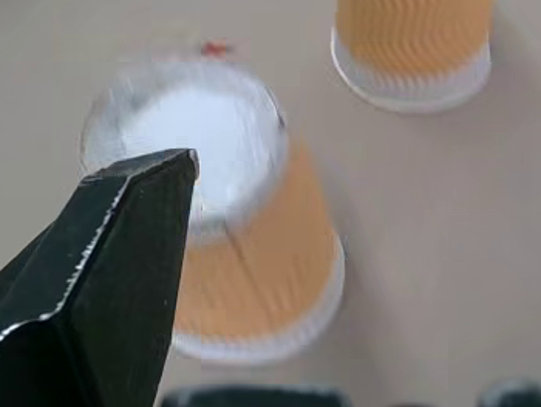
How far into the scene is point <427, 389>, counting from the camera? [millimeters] 196 millimeters.
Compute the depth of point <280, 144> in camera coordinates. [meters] 0.160 meters.
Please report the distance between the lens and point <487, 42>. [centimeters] 24.7 centimeters.
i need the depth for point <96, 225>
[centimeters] 7.2 centimeters.
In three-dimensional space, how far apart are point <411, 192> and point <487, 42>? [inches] 3.1 inches.
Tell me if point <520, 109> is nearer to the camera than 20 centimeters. No.
